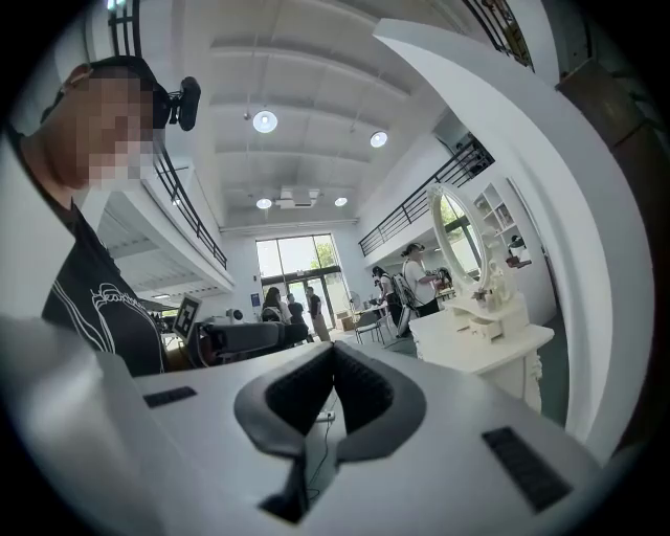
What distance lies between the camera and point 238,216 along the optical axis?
521.0 centimetres

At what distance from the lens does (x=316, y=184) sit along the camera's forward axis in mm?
5570

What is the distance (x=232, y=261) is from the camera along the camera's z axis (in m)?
4.991

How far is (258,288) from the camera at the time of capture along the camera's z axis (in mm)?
5112

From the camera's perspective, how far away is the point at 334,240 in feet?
22.012

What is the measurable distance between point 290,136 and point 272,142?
0.532m

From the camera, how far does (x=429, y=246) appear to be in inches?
212.23

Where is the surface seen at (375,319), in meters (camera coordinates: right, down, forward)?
(0.827, 1.078, 3.093)

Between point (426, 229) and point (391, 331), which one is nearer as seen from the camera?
point (391, 331)

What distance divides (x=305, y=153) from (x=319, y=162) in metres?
0.627

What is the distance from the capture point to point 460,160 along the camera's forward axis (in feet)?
9.751

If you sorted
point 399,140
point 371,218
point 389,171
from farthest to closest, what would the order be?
point 371,218
point 389,171
point 399,140

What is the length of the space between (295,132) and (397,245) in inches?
186.91

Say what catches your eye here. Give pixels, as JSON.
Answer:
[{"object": "table", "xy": [487, 344]}]

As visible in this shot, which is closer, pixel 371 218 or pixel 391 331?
pixel 391 331

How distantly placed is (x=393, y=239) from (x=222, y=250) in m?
6.105

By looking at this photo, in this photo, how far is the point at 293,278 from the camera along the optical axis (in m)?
5.880

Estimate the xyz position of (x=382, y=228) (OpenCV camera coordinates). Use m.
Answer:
(1.831, -1.476, 5.834)
